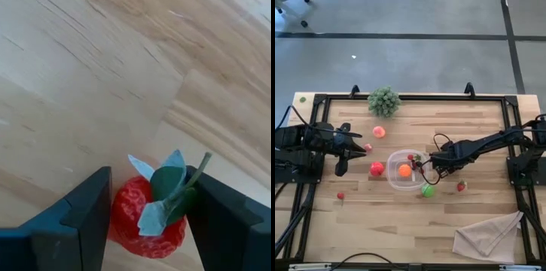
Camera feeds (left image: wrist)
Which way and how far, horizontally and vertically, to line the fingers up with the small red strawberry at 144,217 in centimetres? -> 0.4 left, then 0.7 down
